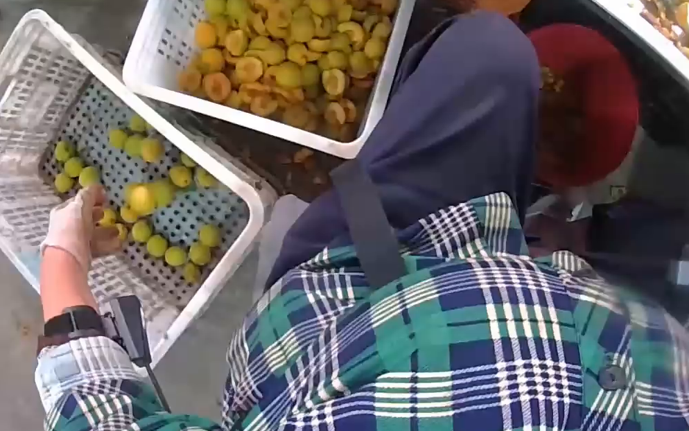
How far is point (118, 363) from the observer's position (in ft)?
1.045

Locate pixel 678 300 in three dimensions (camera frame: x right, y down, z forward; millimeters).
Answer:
(304, 89, 296)

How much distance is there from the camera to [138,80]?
52.8cm

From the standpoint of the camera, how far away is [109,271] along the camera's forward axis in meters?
0.758

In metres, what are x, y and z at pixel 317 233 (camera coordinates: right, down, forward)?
(-0.024, 0.016, 0.379)

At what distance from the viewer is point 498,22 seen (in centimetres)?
33.3

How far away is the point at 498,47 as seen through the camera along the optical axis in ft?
1.048

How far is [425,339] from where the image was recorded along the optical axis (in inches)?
7.69

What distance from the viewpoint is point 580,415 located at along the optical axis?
0.532 feet

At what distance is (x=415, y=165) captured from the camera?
0.342 meters

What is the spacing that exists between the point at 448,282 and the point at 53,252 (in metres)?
0.386

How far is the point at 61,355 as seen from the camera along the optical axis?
11.27 inches

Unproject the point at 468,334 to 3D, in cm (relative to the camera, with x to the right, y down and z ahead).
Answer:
(5.9, 5.8, 19.3)
